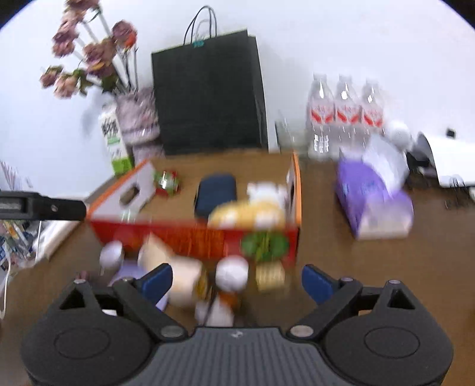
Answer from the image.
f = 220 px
- If the arm picks up the yellow packet at (x=270, y=276) and sets it down on the purple tissue pack at (x=374, y=199), is its sideways motion in the image leftward?
- No.
- If the purple tissue pack at (x=374, y=199) were pushed directly away from the red-green packet at (x=167, y=183), would it move to the left or right in the image?
- Right.
